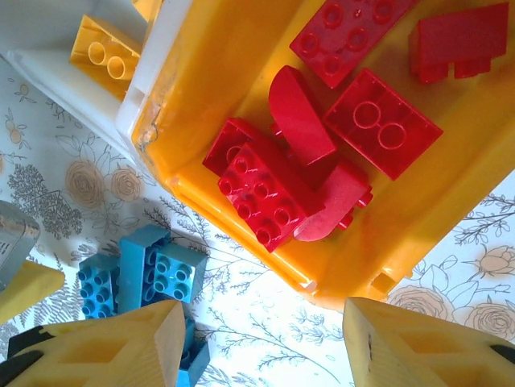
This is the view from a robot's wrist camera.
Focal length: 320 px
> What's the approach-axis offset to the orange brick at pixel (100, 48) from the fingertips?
14.1 centimetres
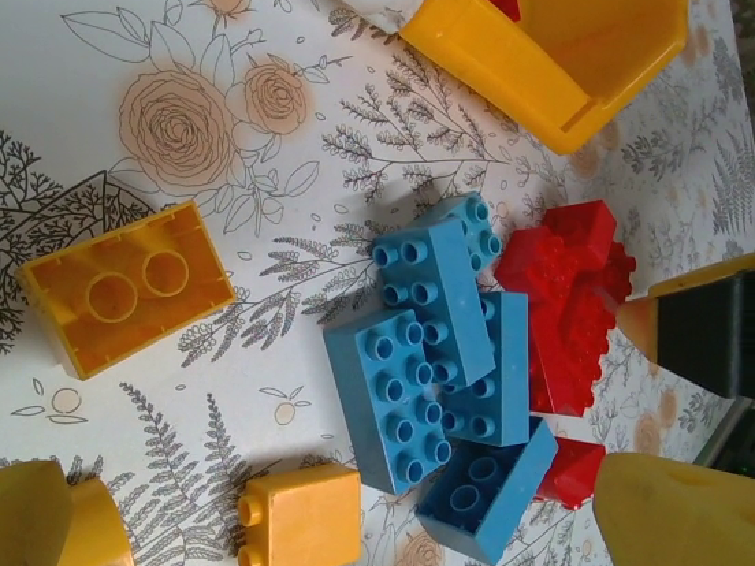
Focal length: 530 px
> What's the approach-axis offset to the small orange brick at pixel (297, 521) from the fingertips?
5.4 centimetres
